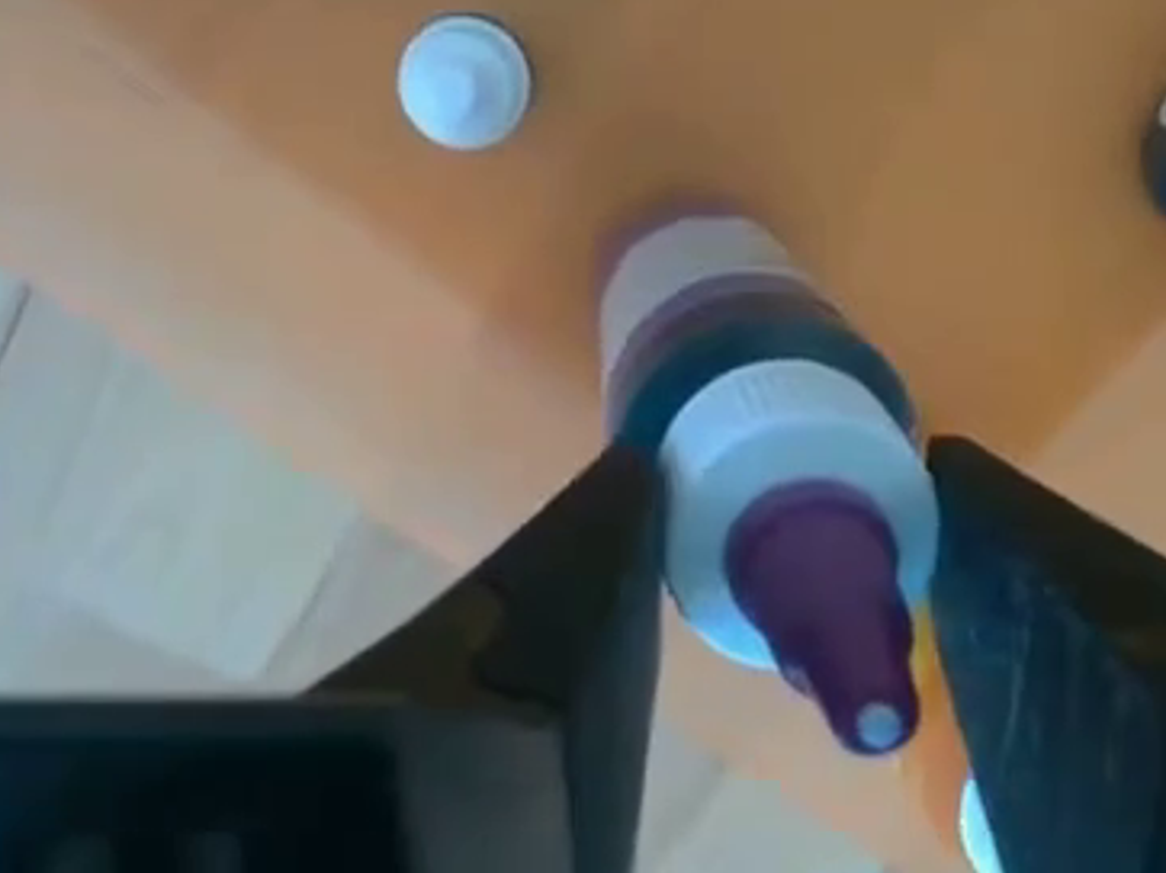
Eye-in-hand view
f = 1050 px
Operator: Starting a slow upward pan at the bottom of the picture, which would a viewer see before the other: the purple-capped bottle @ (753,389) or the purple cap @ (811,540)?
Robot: the purple cap
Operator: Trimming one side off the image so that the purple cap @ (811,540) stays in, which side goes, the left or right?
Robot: left
